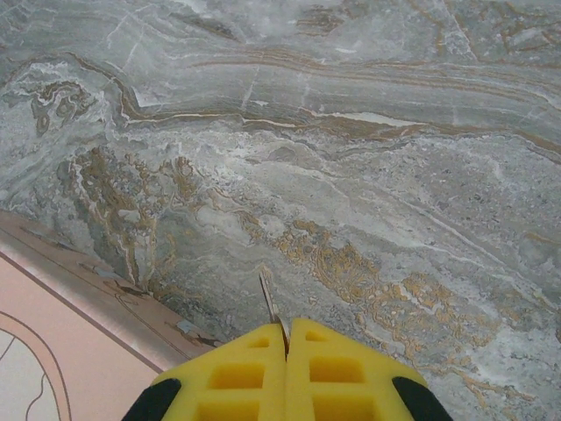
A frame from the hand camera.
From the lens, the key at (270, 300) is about 19 cm away.
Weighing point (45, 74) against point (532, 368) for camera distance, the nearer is point (532, 368).
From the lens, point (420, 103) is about 22 cm away.
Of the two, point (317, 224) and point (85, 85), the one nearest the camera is point (317, 224).
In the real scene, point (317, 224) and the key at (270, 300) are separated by 5 cm, point to point.
